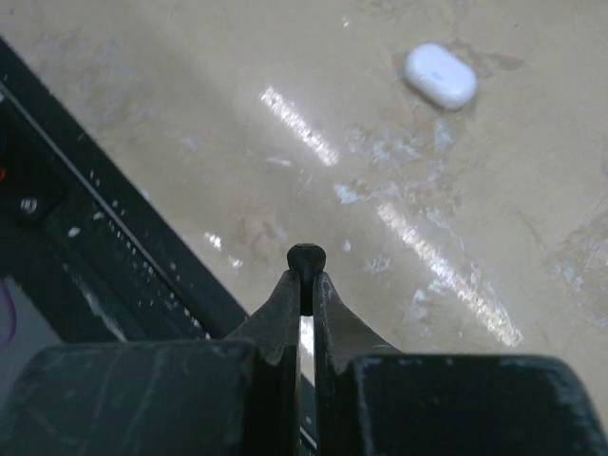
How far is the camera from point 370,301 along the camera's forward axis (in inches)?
13.00

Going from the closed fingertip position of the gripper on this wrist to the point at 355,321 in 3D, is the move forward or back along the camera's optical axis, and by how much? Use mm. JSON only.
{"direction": "back", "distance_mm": 57}

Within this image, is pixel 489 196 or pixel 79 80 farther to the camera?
pixel 79 80

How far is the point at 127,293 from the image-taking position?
1.152 ft

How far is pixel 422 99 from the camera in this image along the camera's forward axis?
1.116 feet

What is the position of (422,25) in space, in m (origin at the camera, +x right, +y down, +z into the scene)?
(0.103, -0.195, 0.346)

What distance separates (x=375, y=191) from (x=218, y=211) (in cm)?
14.8

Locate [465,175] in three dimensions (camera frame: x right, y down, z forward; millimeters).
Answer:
(137, -52, 330)

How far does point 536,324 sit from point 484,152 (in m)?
0.154

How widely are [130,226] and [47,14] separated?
250 millimetres

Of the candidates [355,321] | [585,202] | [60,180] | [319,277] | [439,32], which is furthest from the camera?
[60,180]

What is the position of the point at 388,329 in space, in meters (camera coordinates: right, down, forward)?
(0.067, 0.083, 0.326)

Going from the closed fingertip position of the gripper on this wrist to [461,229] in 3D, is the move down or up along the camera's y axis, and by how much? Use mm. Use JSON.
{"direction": "up", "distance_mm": 22}

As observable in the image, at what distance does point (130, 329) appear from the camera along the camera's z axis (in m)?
0.346

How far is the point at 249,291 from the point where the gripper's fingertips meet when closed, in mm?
205

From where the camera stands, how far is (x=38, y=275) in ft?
1.179

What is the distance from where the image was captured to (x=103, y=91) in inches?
14.87

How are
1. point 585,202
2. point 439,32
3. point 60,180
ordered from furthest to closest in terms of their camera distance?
point 60,180 → point 439,32 → point 585,202

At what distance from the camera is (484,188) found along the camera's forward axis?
32.7 cm

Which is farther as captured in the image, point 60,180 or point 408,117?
point 60,180

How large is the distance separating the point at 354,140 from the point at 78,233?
28.2 cm

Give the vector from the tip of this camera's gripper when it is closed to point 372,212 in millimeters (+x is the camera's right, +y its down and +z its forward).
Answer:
(56, -37, 187)

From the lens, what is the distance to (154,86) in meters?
0.372

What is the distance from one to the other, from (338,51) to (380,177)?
0.128 meters

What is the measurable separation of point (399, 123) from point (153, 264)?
0.266m

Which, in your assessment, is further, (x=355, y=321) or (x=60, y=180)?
(x=60, y=180)

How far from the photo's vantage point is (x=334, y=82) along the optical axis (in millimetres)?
351
